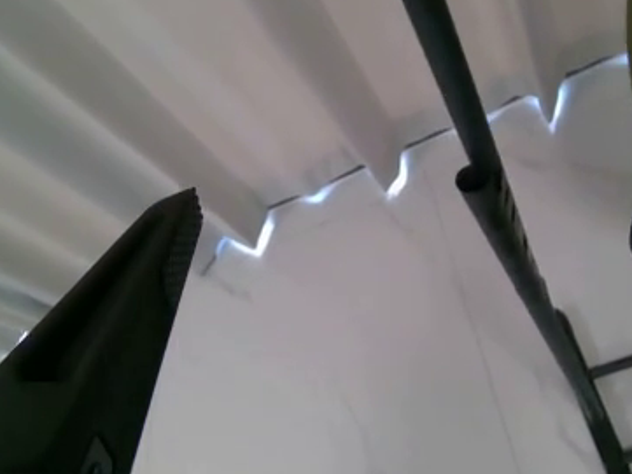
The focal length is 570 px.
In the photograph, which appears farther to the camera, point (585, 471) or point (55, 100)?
point (55, 100)

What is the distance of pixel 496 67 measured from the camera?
1.22m

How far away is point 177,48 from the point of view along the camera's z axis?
1.10 meters

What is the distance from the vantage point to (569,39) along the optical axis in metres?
1.17

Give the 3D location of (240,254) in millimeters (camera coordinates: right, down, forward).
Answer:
(-194, 45, 1543)

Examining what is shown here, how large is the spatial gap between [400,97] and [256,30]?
0.38 meters

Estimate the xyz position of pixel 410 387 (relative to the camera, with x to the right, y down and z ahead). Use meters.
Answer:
(0.192, 0.301, 1.133)

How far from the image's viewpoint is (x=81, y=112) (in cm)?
112.7

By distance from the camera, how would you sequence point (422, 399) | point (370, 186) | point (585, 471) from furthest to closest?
point (370, 186) → point (422, 399) → point (585, 471)

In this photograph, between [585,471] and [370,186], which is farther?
[370,186]

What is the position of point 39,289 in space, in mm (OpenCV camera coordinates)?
(-680, 129, 1481)

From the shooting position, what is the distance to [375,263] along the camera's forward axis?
1323mm

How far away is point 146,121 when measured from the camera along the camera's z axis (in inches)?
47.79

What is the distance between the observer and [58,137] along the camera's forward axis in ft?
3.85

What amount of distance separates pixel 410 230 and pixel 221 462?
0.66m

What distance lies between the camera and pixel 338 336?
50.04 inches

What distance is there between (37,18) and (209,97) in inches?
13.24

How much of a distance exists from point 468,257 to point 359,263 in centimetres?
26.3

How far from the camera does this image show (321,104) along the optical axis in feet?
3.88

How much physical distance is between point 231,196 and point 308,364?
0.46 metres

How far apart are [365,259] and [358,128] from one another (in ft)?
1.00

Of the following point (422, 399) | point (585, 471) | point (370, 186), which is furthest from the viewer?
point (370, 186)
